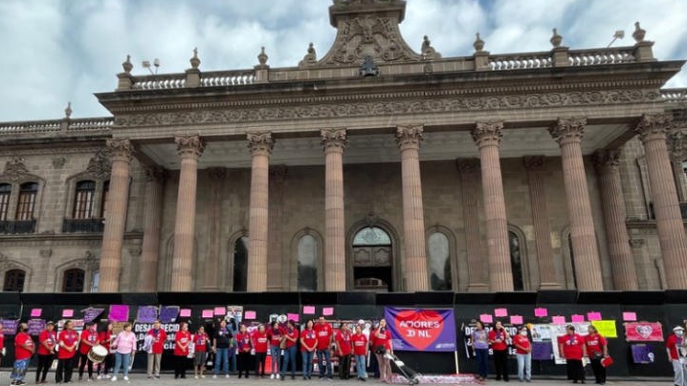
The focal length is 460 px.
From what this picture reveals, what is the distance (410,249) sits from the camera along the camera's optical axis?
19.4 m

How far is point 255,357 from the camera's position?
578 inches

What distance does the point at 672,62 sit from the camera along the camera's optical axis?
20780mm

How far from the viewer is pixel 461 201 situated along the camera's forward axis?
81.5 ft

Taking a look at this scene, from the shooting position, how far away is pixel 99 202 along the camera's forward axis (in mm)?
25868

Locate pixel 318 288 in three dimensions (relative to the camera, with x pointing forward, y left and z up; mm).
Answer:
(23668, 1370, -4949)

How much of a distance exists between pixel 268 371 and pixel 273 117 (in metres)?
11.7

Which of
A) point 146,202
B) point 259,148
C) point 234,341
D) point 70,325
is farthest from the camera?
point 146,202

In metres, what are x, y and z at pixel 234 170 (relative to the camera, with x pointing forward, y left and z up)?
(26.35, 6.28, 1.25)

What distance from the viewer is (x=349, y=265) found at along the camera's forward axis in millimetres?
24223

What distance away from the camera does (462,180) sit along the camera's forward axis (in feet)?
82.2

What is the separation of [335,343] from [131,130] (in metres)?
14.8

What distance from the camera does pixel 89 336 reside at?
13.2 meters

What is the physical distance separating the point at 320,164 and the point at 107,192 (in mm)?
12531

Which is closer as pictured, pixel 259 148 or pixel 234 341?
pixel 234 341

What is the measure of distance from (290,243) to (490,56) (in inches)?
525

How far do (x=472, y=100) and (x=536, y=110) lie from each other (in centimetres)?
275

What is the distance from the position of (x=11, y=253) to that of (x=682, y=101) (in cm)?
3749

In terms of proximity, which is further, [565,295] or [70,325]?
[565,295]

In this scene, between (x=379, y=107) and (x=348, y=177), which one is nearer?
(x=379, y=107)

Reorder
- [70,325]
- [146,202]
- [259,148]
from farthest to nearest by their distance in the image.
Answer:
[146,202] > [259,148] > [70,325]

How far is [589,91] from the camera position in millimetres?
21350

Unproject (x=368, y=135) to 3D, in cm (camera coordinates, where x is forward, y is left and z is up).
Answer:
(2257, -113, 272)
